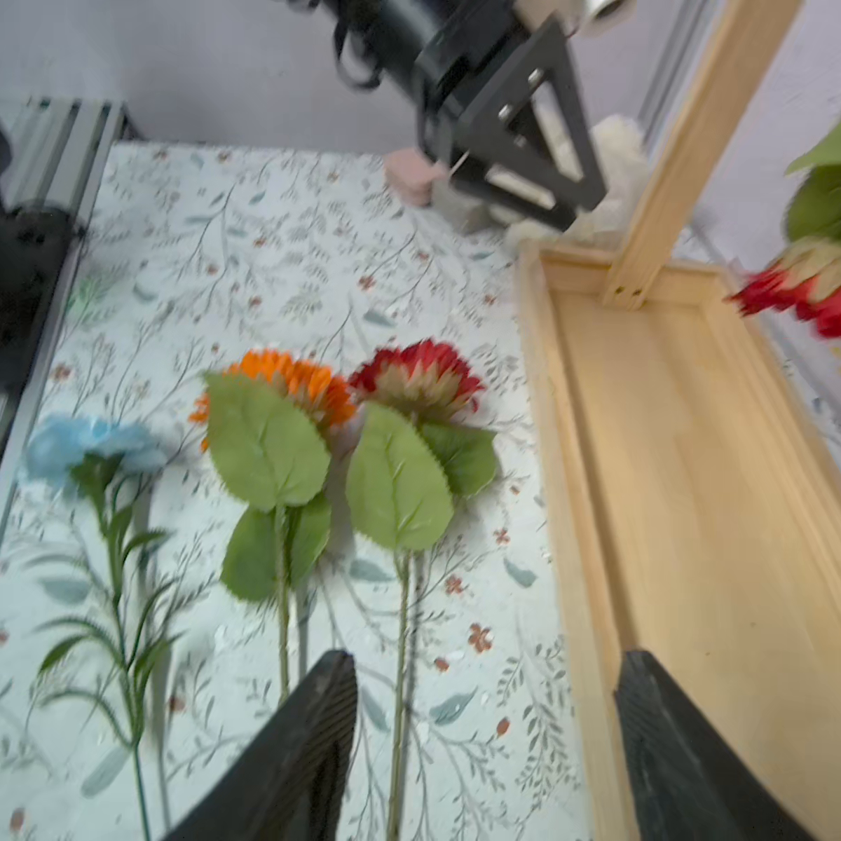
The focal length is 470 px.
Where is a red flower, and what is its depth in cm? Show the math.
Position in the image: (423, 380)
Edges: (365, 363), (478, 391)
Apparent size = √((478 − 365)² + (391 − 363)²) = 116 px
Actual size ≈ 9.0 cm
Distance from the camera = focal length × actual size ÷ apparent size = 470 × 9.0 ÷ 116 = 36.5 cm
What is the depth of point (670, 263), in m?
0.51
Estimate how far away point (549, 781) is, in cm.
27.4
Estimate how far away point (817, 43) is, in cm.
52.4
